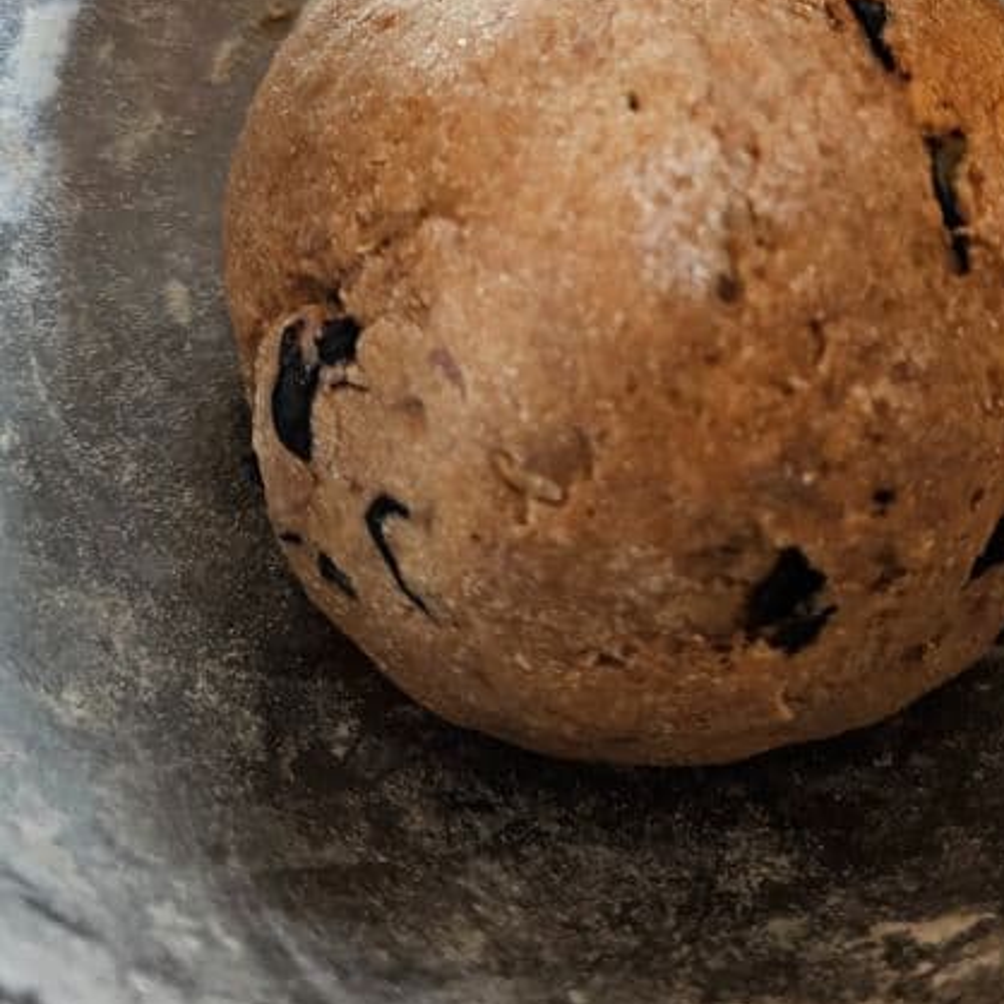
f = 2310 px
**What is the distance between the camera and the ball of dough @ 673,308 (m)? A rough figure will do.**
0.32 m

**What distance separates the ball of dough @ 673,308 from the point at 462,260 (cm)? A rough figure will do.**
3 cm

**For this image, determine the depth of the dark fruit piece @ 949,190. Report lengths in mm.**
340 mm

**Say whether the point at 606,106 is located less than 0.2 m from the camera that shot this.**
no

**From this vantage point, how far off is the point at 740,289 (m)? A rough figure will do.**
0.32 m

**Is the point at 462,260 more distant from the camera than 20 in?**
no

